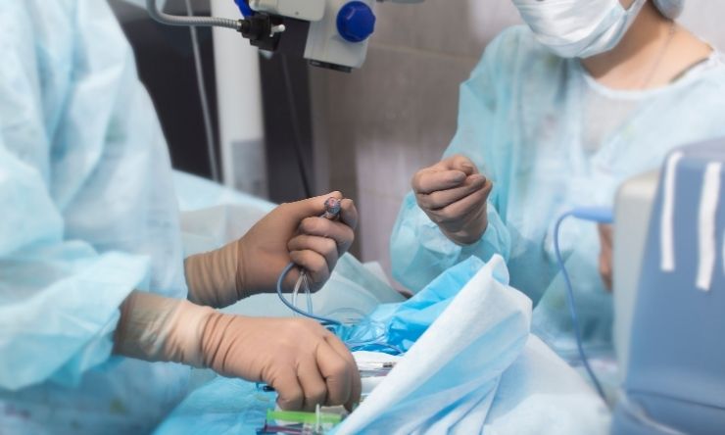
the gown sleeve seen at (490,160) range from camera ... 155 cm
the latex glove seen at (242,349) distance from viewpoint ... 128 cm
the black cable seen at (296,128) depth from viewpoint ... 181 cm
